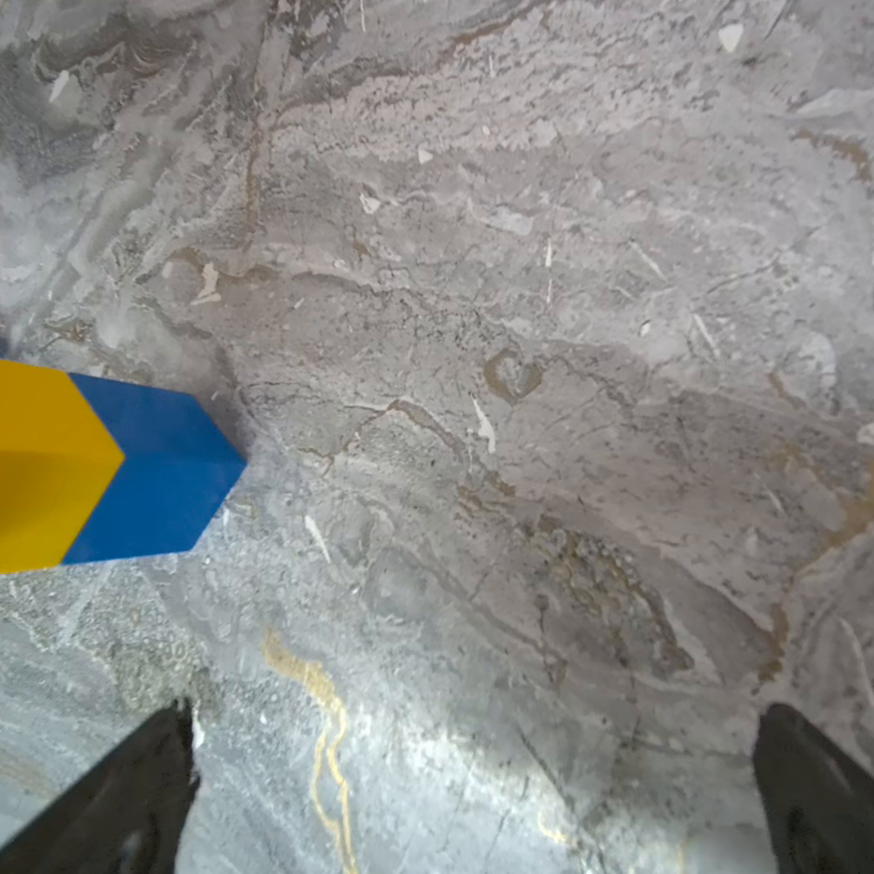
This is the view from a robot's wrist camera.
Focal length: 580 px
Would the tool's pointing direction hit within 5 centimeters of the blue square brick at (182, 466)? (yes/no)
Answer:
no
